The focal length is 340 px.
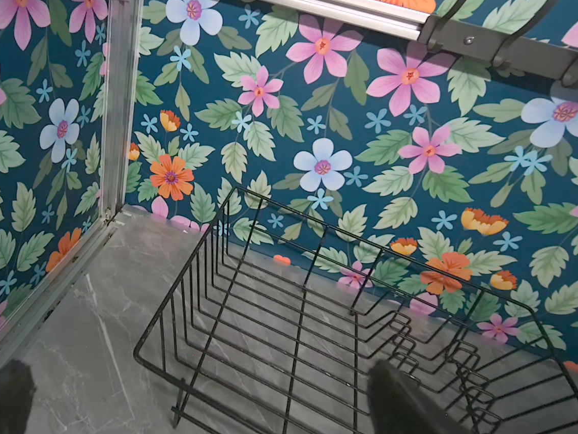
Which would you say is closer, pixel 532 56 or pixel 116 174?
pixel 532 56

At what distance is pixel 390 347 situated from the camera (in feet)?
1.942

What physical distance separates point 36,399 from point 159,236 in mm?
296

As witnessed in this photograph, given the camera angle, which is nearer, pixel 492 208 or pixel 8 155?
pixel 8 155

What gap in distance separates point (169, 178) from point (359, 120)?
0.337m

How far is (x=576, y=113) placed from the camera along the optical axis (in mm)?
535

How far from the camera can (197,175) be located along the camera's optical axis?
0.599 metres

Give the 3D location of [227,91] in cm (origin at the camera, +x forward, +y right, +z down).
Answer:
(52.3, -9.9, -18.6)

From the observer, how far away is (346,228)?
0.640 meters

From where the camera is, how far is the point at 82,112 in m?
0.451

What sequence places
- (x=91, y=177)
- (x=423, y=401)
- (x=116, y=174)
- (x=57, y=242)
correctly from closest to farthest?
(x=423, y=401) < (x=57, y=242) < (x=91, y=177) < (x=116, y=174)

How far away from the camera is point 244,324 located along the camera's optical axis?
1.678 feet

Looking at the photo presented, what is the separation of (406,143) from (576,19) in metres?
0.209

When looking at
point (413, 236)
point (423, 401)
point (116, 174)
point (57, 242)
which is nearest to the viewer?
point (423, 401)

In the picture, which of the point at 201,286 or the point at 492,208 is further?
the point at 492,208

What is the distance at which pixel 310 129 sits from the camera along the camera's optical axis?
1.813 ft

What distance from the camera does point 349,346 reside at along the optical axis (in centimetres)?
56.1

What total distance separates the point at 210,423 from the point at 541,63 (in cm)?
53.8

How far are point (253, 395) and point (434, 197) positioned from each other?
38.9 cm

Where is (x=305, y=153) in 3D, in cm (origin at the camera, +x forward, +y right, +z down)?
(57.3, 2.1, -9.8)

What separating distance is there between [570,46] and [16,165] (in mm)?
680

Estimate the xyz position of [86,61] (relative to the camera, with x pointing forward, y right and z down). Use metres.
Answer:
(0.421, -0.288, -0.209)

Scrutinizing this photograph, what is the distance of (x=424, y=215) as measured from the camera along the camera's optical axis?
621 mm
